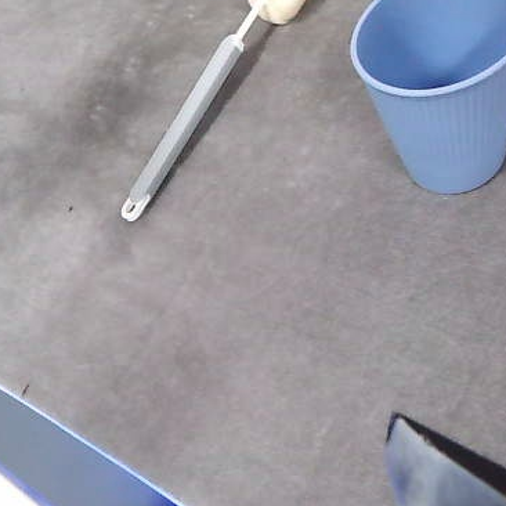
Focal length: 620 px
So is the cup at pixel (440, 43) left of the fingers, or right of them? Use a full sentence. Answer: From the hand's current position, the cup at pixel (440, 43) is to the right.
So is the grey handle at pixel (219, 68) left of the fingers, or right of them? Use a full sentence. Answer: From the hand's current position, the grey handle at pixel (219, 68) is to the right.
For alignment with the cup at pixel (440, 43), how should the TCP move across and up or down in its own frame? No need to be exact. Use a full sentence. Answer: The sideways and vertical offset from the gripper's axis to the cup at pixel (440, 43) is 15cm right and 8cm up.
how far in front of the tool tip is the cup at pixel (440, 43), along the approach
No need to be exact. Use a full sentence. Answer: The remaining forward travel before the fingers are even with the cup at pixel (440, 43) is 26cm.
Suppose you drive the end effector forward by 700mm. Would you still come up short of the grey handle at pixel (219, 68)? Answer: no
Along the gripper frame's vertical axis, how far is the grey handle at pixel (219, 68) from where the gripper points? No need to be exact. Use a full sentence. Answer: The TCP, moving up or down in the gripper's frame to center on the grey handle at pixel (219, 68), needs to go 7cm up.
